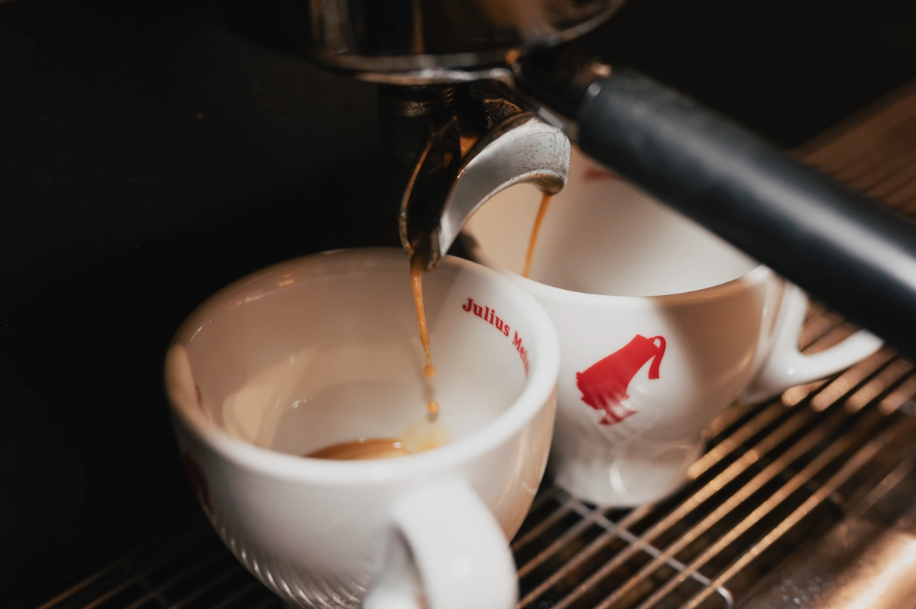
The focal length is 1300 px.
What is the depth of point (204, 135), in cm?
31.1
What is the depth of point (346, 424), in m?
0.336
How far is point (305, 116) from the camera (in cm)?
32.8
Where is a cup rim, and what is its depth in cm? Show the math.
Location: (373, 467)
Endpoints: (169, 404), (557, 373)
Apparent size = √((557 - 169)² + (404 - 373)²) = 389 px
Physical size ≈ 7.9 cm
Distance from the camera = focal length × physical size / apparent size = 1300 × 7.9 / 389 = 26.4 cm
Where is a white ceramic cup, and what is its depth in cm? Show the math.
Location: (645, 330)
Endpoints: (517, 187), (719, 410)
Apparent size = √((719 - 517)² + (410 - 187)²) = 301 px
Physical size ≈ 7.7 cm
Distance from the camera = focal length × physical size / apparent size = 1300 × 7.7 / 301 = 33.3 cm
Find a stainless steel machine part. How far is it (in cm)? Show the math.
Location: (487, 178)
Endpoints: (401, 235), (562, 131)
Apparent size = √((562 - 401)² + (235 - 131)²) = 192 px
Physical size ≈ 4.0 cm
Distance from the camera = focal length × physical size / apparent size = 1300 × 4.0 / 192 = 27.1 cm
